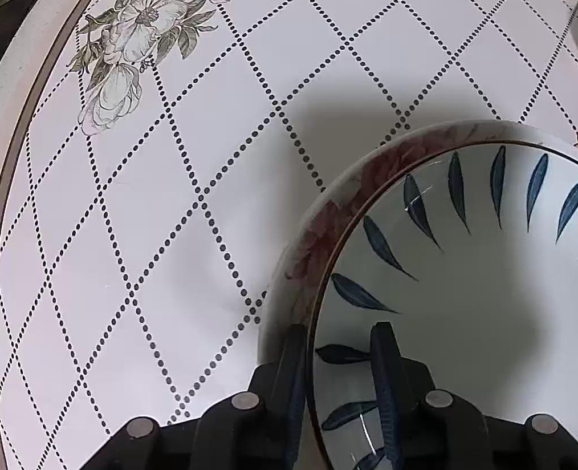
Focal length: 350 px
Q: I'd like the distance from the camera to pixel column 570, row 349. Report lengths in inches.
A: 4.9 inches from the camera.
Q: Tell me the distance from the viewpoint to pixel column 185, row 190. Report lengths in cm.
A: Approximately 18.3 centimeters.
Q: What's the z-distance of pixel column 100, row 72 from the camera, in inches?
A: 8.3 inches or so.
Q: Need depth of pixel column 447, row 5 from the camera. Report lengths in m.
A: Depth: 0.195 meters.
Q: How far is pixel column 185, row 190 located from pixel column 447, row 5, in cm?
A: Close to 21.9 centimeters.
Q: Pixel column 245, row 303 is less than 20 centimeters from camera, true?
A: yes
